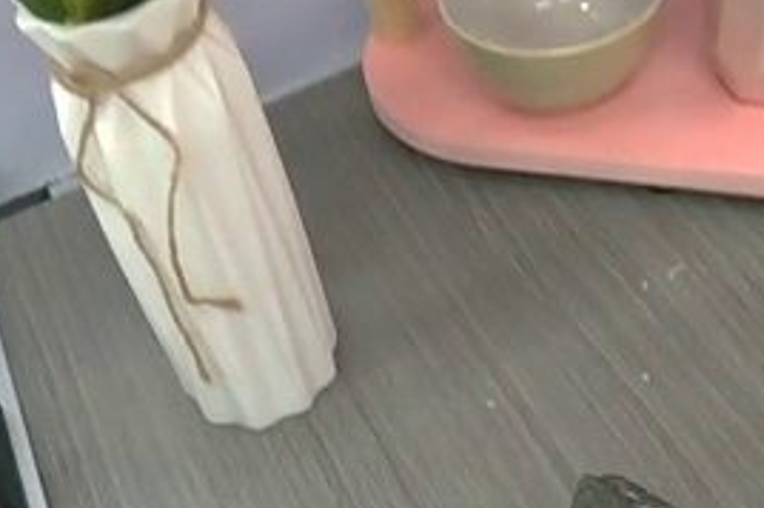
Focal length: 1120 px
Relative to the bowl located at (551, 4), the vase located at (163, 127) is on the left in the image.
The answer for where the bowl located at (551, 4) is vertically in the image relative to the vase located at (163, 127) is up.
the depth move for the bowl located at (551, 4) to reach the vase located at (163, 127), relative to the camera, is closer
